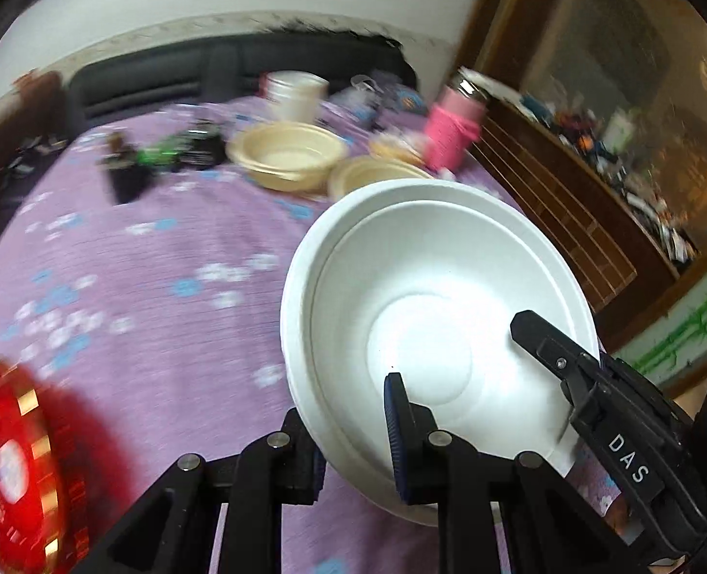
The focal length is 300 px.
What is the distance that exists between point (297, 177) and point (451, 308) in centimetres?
23.6

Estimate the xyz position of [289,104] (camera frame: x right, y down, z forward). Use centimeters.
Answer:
(-9.8, -28.1, 38.8)

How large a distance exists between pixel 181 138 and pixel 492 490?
1.708 ft

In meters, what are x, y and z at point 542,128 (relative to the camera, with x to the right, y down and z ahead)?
(0.678, -0.590, 0.810)

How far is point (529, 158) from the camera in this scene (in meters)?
0.895

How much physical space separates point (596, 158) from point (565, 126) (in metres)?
0.190

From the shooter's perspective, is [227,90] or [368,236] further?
[227,90]

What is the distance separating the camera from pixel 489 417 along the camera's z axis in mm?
128

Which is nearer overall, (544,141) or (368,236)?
(368,236)

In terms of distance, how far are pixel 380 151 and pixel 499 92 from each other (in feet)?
3.312

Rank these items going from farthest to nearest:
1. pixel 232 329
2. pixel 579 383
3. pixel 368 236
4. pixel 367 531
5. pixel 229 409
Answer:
pixel 232 329 > pixel 229 409 > pixel 367 531 > pixel 368 236 > pixel 579 383

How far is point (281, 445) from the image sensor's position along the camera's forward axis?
0.237 feet

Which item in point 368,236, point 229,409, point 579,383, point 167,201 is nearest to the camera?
point 579,383

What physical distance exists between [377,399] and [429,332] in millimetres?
47

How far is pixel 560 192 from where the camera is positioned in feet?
2.615

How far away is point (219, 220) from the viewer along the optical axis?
0.303 meters

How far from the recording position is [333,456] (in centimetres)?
7.5

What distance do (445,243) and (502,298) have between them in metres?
0.046

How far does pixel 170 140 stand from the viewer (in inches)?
14.00

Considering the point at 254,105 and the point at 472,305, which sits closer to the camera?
the point at 472,305

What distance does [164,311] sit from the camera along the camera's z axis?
0.228m

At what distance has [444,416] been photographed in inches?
5.08

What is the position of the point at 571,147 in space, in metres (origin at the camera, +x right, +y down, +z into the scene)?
(0.744, -0.498, 0.740)
